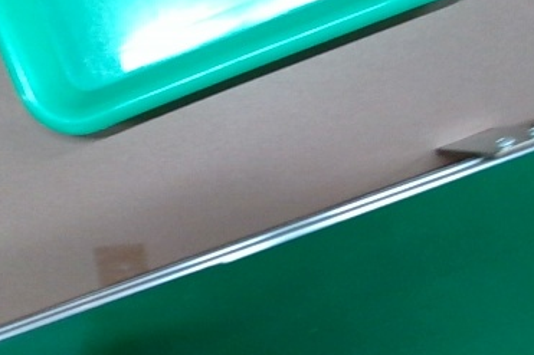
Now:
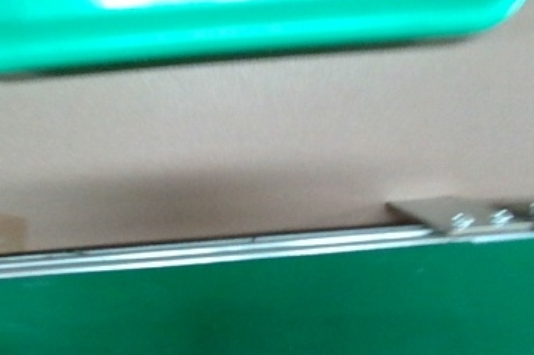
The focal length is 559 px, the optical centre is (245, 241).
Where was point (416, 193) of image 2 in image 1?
[460, 133]
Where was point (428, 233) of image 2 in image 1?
[478, 161]
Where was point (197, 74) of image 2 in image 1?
[251, 87]
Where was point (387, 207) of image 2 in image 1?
[438, 152]
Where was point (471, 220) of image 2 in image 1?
[512, 140]
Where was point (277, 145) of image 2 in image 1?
[331, 127]
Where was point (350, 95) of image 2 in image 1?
[381, 68]
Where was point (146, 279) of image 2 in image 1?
[261, 256]
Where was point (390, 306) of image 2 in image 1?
[465, 227]
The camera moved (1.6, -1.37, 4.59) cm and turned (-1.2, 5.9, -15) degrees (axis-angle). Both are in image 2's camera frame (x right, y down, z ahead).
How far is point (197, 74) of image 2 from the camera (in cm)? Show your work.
Same point in image 1: (251, 87)
Lens distortion: small
Without the rotation = (251, 87) rotated by (1.2, -5.9, 15) degrees = (235, 74)
Parallax in x = 235 - 197 = 38 px
Pixels from centre = 235 - 245 = -10 px
Depth = (focal length · move right - pixels from centre · move ahead) / parallax = (559 · 1.6 - (-10) · 4.59) / 38 = (894.4 - (-45.9)) / 38 = 940.3 / 38 = 24.7 cm
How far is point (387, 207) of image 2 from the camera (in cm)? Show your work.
Same point in image 1: (438, 152)
Lens distortion: small
Without the rotation = (438, 152) rotated by (1.2, -5.9, 15) degrees = (394, 187)
Parallax in y = 187 - 207 = -20 px
Pixels from centre = 187 - 241 = -54 px
Depth = (focal length · move down - pixels from centre · move ahead) / parallax = (559 · (-1.37) - (-54) · 4.59) / (-20) = (-765.83 - (-247.86)) / (-20) = -517.97 / (-20) = 25.9 cm
